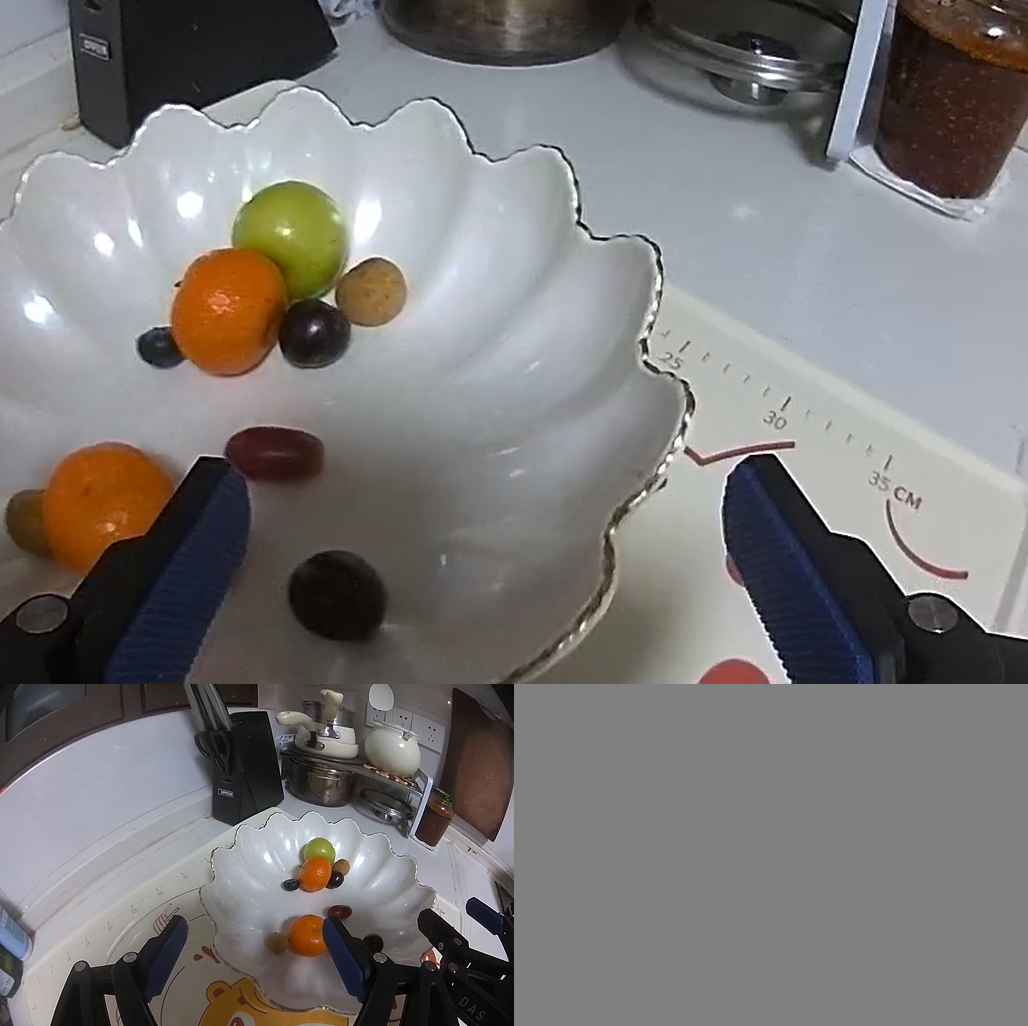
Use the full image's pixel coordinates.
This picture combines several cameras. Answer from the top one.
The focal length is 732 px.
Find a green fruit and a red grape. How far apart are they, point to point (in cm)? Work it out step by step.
Green fruit: at (293, 223), depth ≈ 27.5 cm
Red grape: at (273, 452), depth ≈ 22.6 cm
Gap in the image plane ≈ 7.7 cm
Depth gap = 27.5 - 22.6 = 4.9 cm
Total distance = sqrt(gap in the image plane^2 + depth gap^2) = sqrt(7.7^2 + 4.9^2) = 9.1 cm
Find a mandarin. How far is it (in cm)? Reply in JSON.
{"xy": [229, 311], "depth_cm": 24.8}
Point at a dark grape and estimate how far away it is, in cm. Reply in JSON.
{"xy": [338, 594], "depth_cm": 18.8}
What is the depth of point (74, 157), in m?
0.286
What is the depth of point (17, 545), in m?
0.197
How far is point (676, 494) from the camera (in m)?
0.242
